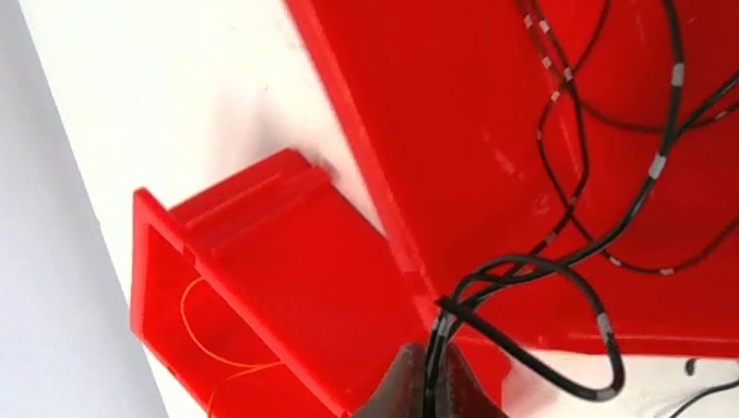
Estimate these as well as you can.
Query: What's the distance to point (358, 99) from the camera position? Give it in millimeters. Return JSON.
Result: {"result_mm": 157}
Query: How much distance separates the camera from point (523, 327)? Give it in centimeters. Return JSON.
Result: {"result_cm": 19}
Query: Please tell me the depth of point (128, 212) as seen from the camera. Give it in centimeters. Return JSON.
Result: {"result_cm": 49}
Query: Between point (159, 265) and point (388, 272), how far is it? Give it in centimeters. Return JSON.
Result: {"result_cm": 10}
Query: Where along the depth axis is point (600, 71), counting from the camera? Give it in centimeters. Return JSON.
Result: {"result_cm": 19}
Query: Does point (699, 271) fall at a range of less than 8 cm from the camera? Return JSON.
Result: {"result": false}
